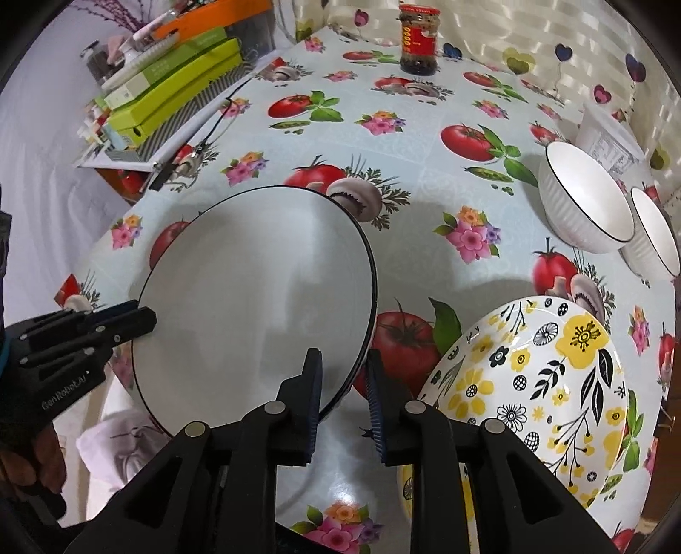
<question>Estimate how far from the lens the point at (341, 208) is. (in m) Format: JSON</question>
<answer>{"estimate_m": 0.150}</answer>
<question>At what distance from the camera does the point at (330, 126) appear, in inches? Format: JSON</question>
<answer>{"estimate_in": 10.7}</answer>
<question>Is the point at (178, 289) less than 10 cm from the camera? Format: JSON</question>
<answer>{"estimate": false}</answer>
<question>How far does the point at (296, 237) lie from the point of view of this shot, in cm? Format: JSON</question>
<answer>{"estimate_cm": 17.2}</answer>
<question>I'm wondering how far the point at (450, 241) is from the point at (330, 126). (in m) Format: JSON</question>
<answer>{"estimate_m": 0.200}</answer>
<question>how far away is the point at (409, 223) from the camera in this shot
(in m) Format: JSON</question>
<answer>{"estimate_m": 0.209}</answer>
